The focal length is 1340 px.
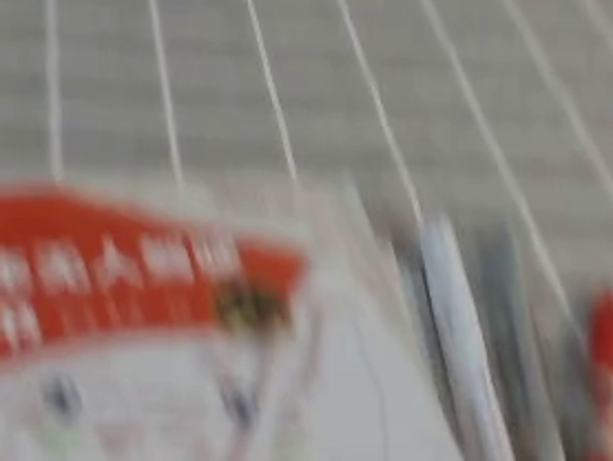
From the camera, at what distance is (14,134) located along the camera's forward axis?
52.0cm

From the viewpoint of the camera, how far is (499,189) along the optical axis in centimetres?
55.6

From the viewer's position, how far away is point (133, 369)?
392 millimetres

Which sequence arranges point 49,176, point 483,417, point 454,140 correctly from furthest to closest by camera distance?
1. point 454,140
2. point 49,176
3. point 483,417

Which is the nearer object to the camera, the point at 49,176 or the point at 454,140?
the point at 49,176

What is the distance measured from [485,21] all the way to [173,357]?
1.072ft

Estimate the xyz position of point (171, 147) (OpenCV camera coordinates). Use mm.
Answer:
(-54, -33, 534)

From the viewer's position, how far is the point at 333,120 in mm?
570

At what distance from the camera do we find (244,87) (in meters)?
0.576

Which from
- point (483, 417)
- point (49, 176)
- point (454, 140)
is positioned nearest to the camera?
point (483, 417)

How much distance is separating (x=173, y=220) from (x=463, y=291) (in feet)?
0.362

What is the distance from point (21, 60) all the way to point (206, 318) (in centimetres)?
19.7

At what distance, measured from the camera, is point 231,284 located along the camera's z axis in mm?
427

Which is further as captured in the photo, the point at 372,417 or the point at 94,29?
the point at 94,29

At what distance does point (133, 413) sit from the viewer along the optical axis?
0.379 m

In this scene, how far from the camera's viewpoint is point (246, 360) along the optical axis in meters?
0.403

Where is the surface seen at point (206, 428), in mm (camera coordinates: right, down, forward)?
(-28, 55, 380)

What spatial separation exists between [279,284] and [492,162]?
17.0 cm

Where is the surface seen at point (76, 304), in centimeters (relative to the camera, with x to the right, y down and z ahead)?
(-7.0, 2.2, 40.7)

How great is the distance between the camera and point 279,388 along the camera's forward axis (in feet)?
1.304

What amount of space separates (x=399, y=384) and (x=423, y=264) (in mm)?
101

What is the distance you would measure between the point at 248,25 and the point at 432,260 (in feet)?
0.578

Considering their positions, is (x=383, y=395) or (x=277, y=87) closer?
(x=383, y=395)
